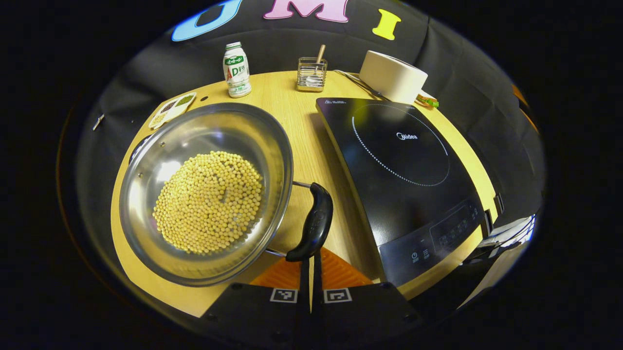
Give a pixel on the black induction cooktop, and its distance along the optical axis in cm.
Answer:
(404, 165), 19.3 cm

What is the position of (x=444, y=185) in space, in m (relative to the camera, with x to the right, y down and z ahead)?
(0.212, 0.015, 0.180)

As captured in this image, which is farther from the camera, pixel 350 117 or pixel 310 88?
pixel 310 88

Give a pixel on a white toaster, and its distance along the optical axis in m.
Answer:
(394, 78), 0.302 m

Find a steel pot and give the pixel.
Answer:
(146, 160)

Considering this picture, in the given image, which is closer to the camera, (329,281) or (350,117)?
(329,281)

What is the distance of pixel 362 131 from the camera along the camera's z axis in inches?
8.70

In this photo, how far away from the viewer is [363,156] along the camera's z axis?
7.71 inches

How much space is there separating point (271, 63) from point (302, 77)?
27.8 cm

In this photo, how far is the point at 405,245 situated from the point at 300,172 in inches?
7.29

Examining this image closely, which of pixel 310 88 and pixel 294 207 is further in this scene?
pixel 310 88

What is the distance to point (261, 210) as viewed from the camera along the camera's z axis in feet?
0.62

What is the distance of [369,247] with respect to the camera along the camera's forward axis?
0.18 meters

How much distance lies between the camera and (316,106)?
262 millimetres

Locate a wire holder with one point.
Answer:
(311,75)

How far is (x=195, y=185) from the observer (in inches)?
7.67

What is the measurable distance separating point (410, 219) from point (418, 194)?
44 millimetres

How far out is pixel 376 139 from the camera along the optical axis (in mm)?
215

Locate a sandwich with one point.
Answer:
(427, 101)

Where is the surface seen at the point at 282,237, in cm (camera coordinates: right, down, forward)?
(-3.7, 8.7, 18.4)

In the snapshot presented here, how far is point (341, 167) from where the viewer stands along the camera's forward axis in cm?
24.5

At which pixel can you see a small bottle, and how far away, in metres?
[237, 70], 0.266 metres

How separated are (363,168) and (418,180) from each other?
0.09 metres
